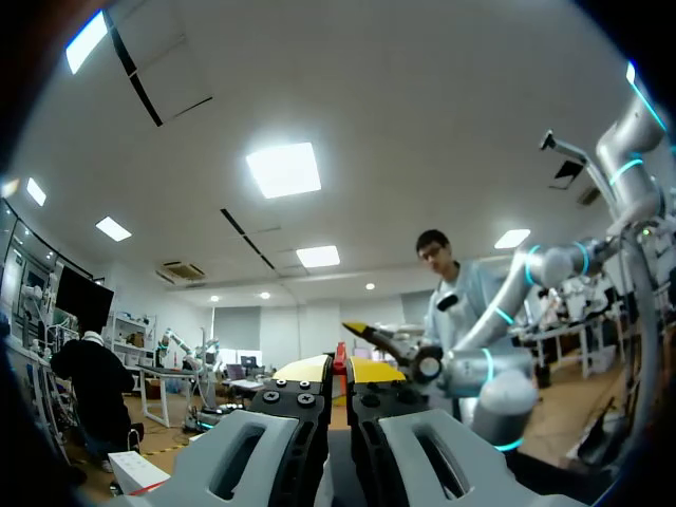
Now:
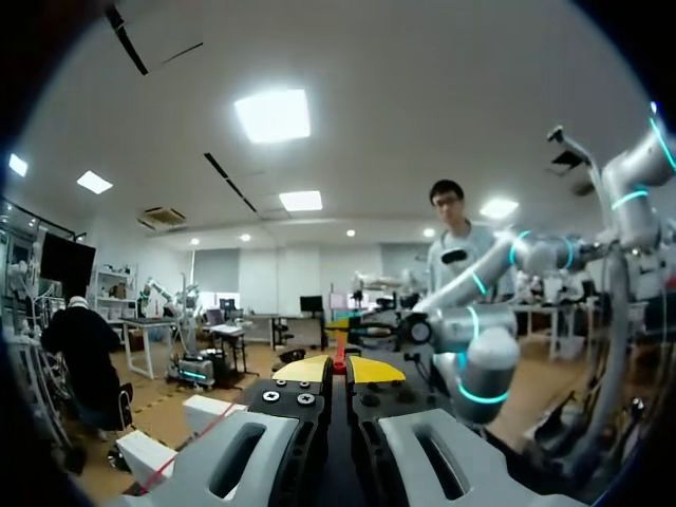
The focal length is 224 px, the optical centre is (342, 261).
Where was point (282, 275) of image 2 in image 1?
[303, 332]
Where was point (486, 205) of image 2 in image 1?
[499, 237]
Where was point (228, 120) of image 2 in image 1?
[241, 175]
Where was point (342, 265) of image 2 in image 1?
[364, 319]
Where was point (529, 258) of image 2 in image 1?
[545, 270]
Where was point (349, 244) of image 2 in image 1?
[369, 298]
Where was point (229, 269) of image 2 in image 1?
[250, 327]
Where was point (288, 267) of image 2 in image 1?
[310, 324]
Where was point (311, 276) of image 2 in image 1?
[332, 332]
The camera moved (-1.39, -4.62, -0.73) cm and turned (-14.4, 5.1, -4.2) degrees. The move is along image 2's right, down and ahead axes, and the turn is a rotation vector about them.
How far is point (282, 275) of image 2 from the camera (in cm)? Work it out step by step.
Match in image 1: (303, 332)
Lens distortion: small
Corrected for the turn = (303, 332) rotated by (14.4, -5.1, 4.2) degrees = (281, 271)
Parallax in y = 271 - 275 = -4 px, too small to triangulate
Estimated depth ≈ 509.2 cm
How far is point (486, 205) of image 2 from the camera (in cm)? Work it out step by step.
Match in image 1: (499, 237)
Lens distortion: too large to triangulate
Estimated depth ≈ 353.3 cm
